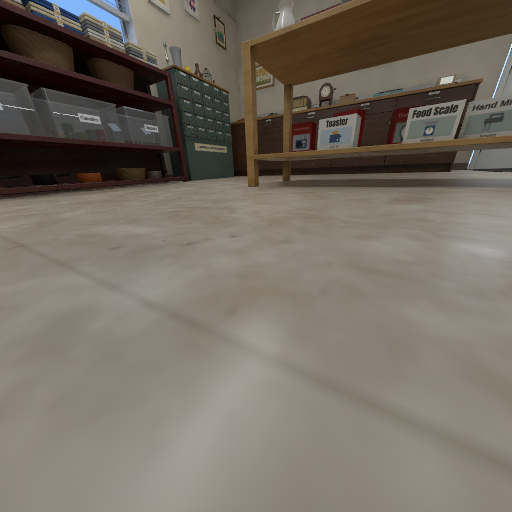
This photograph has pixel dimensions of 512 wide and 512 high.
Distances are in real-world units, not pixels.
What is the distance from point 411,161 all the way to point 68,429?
3.35m

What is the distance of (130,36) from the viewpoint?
2.17m

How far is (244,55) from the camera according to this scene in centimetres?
111.8

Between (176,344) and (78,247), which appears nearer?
(176,344)

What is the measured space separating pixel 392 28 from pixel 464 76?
2.54 m

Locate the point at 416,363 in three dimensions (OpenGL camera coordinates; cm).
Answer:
(10.0, -6.7, -12.3)

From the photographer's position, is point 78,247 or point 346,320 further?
point 78,247

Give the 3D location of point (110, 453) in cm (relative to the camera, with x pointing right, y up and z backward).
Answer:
(-6.5, -8.9, -8.9)

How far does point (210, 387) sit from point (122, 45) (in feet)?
9.03

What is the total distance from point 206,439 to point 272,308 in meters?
0.10

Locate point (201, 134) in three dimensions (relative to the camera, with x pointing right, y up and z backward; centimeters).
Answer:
(-74.0, 164.9, -267.8)

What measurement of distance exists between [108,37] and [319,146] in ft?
6.66

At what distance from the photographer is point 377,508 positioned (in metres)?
0.07

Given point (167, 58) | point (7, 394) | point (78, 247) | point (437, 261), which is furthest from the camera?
point (167, 58)

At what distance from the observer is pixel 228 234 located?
1.262 ft

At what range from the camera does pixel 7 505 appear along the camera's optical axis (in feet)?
0.25

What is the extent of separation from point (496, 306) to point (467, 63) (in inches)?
156.69

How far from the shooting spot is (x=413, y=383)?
0.11 meters

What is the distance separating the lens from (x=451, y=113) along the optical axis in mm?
899

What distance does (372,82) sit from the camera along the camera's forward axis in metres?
2.83

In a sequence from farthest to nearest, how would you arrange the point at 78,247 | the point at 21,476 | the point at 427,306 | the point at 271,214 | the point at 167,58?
the point at 167,58, the point at 271,214, the point at 78,247, the point at 427,306, the point at 21,476

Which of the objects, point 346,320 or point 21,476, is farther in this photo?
point 346,320

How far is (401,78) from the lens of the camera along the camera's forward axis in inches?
105.39
